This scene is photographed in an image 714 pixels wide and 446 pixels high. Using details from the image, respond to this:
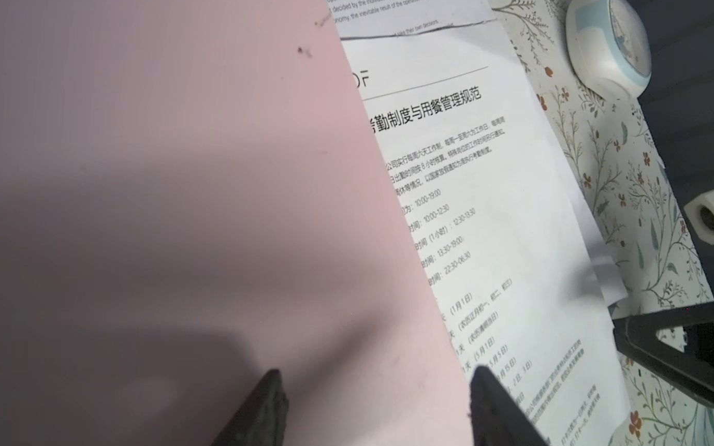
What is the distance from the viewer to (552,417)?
0.744 ft

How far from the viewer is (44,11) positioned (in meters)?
0.096

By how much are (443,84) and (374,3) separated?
6.3 cm

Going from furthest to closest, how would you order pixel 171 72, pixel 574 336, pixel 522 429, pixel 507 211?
pixel 574 336 → pixel 507 211 → pixel 171 72 → pixel 522 429

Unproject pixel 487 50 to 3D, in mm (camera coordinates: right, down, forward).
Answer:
(98, -121, 246)

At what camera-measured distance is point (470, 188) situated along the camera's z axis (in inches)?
8.47

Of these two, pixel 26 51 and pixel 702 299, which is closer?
pixel 26 51

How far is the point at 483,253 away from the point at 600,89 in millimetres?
225

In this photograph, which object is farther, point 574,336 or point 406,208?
point 574,336

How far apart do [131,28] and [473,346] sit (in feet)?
0.667

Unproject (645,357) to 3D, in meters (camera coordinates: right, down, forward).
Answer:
(0.203, 0.088, 0.242)

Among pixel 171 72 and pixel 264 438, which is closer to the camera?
pixel 264 438

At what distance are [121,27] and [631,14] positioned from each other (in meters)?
0.411

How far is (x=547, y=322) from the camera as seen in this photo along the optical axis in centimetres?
23.6

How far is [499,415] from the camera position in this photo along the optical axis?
0.253ft

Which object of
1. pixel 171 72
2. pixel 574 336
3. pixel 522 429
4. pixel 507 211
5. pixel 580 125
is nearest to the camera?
pixel 522 429

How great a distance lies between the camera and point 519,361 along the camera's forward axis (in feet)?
0.712

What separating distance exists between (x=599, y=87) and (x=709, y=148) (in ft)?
0.756

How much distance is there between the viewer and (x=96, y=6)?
0.102 meters

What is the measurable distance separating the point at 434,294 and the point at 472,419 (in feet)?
0.314

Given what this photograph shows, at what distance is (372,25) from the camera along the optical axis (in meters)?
0.192

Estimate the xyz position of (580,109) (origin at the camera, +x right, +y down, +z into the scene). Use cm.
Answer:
(21.0, -10.0, 30.7)

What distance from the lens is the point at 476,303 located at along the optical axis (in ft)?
0.673
